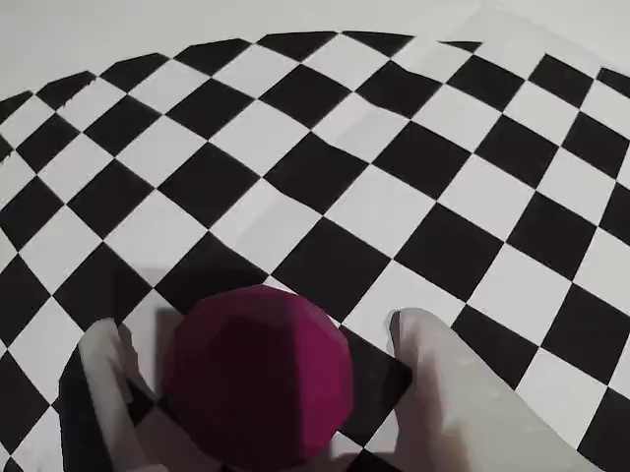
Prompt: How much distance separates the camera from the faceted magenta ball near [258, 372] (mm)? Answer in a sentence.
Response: The faceted magenta ball near [258, 372] has a depth from the camera of 79 millimetres.

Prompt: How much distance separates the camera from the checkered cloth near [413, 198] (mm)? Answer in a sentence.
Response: The checkered cloth near [413, 198] has a depth from the camera of 135 millimetres.

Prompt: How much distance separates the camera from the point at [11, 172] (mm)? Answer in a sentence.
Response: The point at [11, 172] has a depth from the camera of 138 millimetres.

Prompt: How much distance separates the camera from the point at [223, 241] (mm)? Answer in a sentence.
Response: The point at [223, 241] has a depth from the camera of 127 millimetres.

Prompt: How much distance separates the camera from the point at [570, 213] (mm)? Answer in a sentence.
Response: The point at [570, 213] has a depth from the camera of 133 millimetres.

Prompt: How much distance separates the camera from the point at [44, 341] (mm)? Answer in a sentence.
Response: The point at [44, 341] has a depth from the camera of 109 millimetres.

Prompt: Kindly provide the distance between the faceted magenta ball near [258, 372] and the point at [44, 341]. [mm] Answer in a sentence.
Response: A straight line from the faceted magenta ball near [258, 372] to the point at [44, 341] would be 69 millimetres long.

